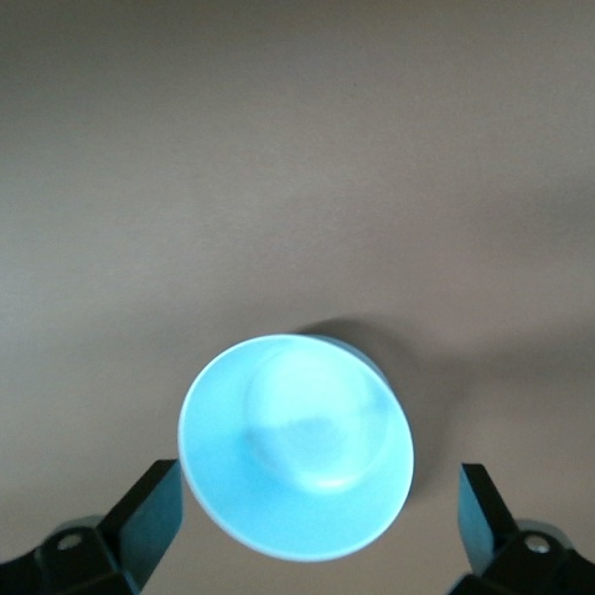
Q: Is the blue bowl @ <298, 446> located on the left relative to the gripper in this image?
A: yes
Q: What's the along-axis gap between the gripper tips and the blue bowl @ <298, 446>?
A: 11.4 centimetres
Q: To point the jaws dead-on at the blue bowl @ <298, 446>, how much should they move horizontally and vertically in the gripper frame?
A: left: 2.2 centimetres / down: 4.0 centimetres
